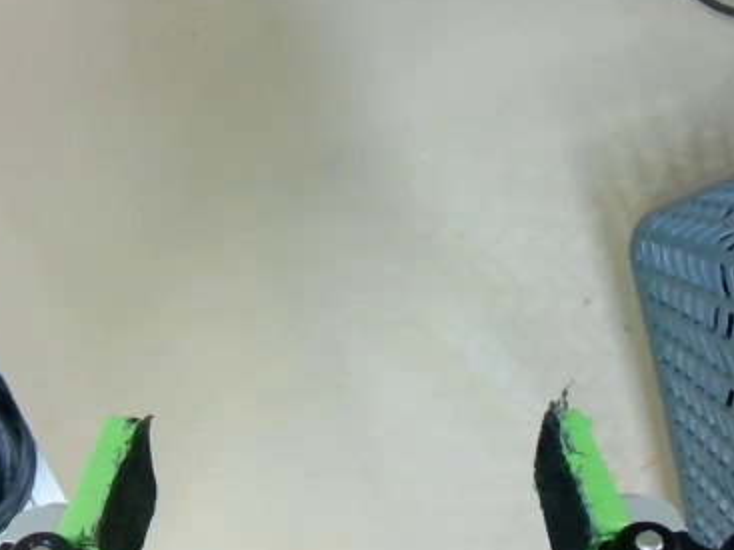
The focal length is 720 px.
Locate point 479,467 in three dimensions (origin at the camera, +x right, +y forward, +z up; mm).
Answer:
(55, 347, -95)

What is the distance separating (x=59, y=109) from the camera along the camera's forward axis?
298mm

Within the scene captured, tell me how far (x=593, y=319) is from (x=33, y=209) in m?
0.27

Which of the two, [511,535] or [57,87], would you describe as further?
[511,535]

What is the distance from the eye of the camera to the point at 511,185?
0.32 m

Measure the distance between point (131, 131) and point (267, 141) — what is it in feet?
0.20

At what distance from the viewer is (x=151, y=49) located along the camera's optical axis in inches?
11.66

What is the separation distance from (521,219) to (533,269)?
0.95 inches

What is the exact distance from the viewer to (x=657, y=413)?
0.35 m

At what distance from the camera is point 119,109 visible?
30.0 centimetres

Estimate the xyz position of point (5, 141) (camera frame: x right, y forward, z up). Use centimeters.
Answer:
(-16.6, 29.8, 6.0)

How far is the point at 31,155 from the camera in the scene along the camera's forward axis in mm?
301

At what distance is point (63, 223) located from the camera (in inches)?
12.13

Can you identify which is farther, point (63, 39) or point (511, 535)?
point (511, 535)

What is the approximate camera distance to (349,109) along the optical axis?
0.31 meters

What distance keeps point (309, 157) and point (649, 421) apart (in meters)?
0.22

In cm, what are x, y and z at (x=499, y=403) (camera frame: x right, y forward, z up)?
(6.3, 34.1, -6.2)

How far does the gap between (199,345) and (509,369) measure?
0.14 m

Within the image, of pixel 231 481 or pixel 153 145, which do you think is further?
pixel 231 481

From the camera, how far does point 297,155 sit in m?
0.31

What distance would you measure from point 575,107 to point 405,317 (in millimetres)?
124
